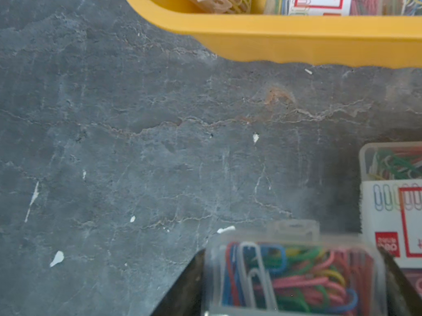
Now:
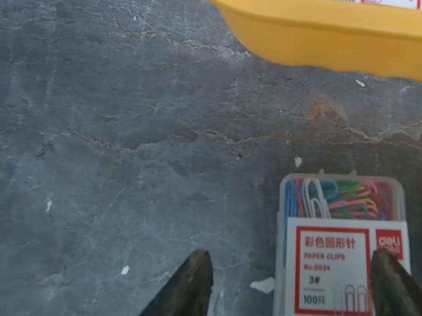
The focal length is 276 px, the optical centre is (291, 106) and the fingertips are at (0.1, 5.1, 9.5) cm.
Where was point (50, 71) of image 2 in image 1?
[83, 79]
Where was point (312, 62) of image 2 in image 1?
[262, 59]
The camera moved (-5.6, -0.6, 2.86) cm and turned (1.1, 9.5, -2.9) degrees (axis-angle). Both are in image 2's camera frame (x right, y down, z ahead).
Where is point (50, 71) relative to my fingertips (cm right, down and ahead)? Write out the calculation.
Match in image 1: (83, 79)
Lens distortion: small
With the camera's turn undone = (83, 79) rotated by (-1.1, -9.5, 2.9) degrees = (3, 67)
Parallax in x = 3 - 50 = -47 px
Pixels from centre = 3 - 291 = -288 px
Depth = (focal length × move right - pixels from centre × move ahead) / parallax = (276 × (-5.6) - (-288) × 2.86) / (-47) = (-1545.6 - (-823.68)) / (-47) = -721.92 / (-47) = 15.4 cm
Right of the camera ≈ -13.5 cm
Down from the camera ≈ -1.8 cm
From the fingertips = (right, down, depth) - fingertips = (-13.5, -1.8, 15.4) - (0.1, 5.1, 9.5) = (-13.6, -6.9, 5.9) cm
Is that point where the fingertips would close? no
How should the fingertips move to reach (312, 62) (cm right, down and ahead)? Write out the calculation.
Match in image 1: (262, 59)
Lens distortion: small
With the camera's turn undone = (262, 59) rotated by (-1.1, -9.5, 2.9) degrees = (217, 60)
Parallax in x = 217 - 312 = -95 px
Pixels from centre = 217 - 291 = -74 px
Depth = (focal length × move right - pixels from centre × move ahead) / parallax = (276 × (-5.6) - (-74) × 2.86) / (-95) = (-1545.6 - (-211.64)) / (-95) = -1333.96 / (-95) = 14.0 cm
Right of the camera = (x - centre x) × depth / focal length = (312 - 291) × 14.0 / 276 = 1.1 cm
Down from the camera = (y - centre y) × depth / focal length = (62 - 106) × 14.0 / 276 = -2.2 cm
From the fingertips = (right, down, depth) - fingertips = (1.1, -2.2, 14.0) - (0.1, 5.1, 9.5) = (1.0, -7.3, 4.5) cm
Is that point where the fingertips would close? no
